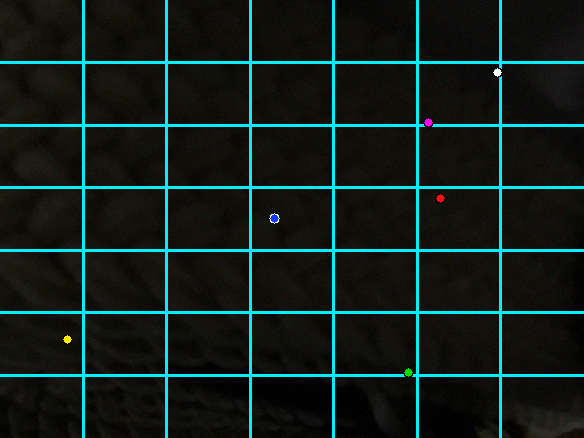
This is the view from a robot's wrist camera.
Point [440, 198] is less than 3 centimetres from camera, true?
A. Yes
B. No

B

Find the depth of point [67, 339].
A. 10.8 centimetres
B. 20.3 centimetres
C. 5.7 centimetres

C

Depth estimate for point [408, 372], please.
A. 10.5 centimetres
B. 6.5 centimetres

B

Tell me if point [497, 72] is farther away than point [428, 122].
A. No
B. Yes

B

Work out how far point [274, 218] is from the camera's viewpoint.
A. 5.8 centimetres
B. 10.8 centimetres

A

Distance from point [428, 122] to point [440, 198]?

0.6 centimetres

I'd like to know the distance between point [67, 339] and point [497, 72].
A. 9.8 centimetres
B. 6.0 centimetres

B

